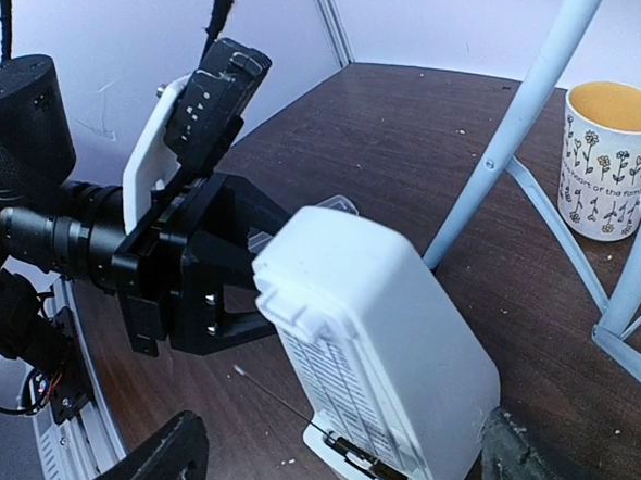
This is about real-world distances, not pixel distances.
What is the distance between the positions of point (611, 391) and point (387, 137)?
0.400 meters

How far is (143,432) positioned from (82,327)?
226 mm

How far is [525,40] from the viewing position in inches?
17.66

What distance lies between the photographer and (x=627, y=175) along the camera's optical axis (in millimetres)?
202

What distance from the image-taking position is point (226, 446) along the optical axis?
0.856ft

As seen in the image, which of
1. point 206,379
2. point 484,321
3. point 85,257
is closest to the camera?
point 85,257

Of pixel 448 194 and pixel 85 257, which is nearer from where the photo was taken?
pixel 85 257

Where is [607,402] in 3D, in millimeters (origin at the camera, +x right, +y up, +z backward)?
(195, -113, -181)

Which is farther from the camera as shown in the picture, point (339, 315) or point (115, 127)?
point (115, 127)

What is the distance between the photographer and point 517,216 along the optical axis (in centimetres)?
31.7

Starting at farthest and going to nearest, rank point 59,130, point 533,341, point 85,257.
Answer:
point 533,341 → point 85,257 → point 59,130

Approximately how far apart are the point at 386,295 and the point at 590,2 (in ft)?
0.398

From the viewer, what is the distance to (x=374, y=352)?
0.086 meters

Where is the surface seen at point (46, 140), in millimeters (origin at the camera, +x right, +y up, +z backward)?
(-128, 46, -135)

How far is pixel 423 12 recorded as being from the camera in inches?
21.62

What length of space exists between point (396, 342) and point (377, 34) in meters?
0.730

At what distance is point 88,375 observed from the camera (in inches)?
14.29

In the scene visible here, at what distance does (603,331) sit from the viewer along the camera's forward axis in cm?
17.5

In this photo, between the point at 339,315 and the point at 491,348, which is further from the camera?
the point at 491,348

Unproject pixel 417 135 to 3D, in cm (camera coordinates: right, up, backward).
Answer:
(12.8, 13.9, -46.4)

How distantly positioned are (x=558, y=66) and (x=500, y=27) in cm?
48.2

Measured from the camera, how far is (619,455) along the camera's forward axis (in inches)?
6.06

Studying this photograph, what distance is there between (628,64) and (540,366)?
44.2 centimetres
